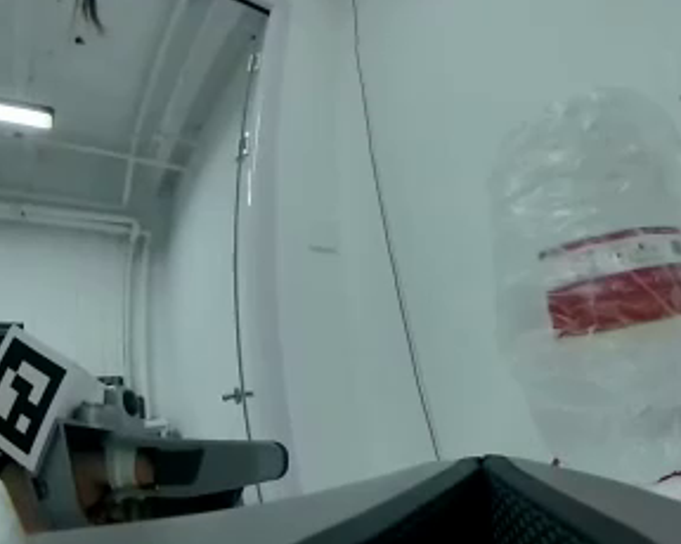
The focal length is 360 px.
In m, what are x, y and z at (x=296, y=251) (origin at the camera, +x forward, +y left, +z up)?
(1.056, 0.122, 0.056)

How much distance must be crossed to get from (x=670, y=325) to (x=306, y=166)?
1.062 metres

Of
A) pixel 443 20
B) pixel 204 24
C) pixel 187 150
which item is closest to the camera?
pixel 443 20

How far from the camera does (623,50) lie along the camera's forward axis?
1.501ft

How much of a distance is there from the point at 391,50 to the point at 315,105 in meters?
0.311

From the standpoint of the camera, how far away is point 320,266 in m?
1.080

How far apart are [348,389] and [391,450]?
208 millimetres

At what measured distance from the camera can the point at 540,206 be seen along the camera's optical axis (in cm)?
34.2

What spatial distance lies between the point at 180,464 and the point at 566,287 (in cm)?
34.9

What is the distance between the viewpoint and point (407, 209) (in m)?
0.892

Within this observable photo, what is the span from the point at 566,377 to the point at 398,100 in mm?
906

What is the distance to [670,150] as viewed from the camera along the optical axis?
26.0cm

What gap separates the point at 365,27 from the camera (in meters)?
1.209

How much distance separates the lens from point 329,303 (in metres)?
1.058

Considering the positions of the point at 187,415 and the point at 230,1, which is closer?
the point at 230,1

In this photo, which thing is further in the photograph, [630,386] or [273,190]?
[273,190]

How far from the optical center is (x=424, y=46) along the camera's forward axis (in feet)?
3.029

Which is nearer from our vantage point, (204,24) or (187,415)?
(204,24)

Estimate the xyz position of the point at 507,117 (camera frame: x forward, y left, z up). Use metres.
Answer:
(0.668, -0.329, 0.338)

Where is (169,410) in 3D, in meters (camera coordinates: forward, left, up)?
(3.503, 1.721, -1.278)

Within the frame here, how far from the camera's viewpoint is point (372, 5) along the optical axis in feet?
3.951

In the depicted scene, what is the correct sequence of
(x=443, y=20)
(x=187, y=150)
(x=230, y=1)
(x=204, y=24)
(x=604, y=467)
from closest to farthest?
(x=604, y=467), (x=443, y=20), (x=230, y=1), (x=204, y=24), (x=187, y=150)

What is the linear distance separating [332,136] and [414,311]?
0.699 metres
